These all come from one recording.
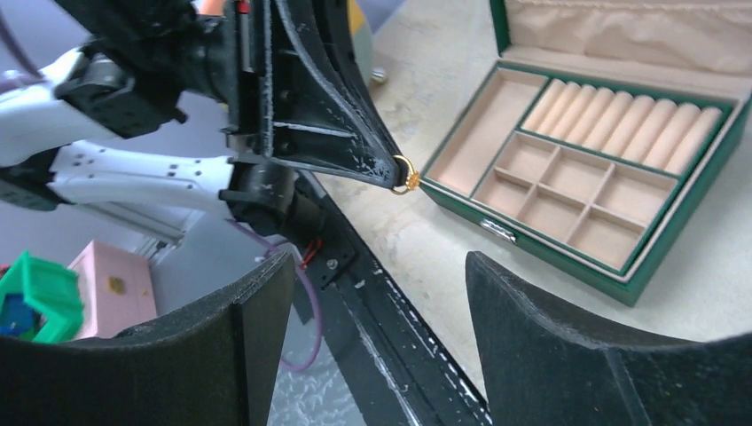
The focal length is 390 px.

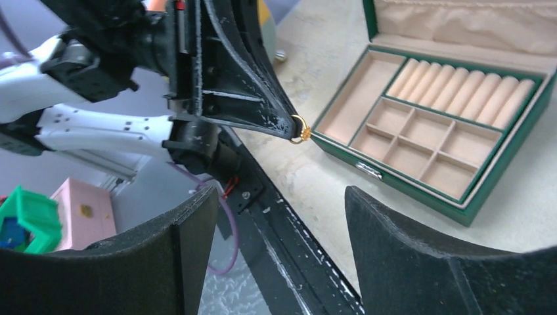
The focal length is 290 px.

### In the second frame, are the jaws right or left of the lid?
left

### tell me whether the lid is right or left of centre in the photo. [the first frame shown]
right

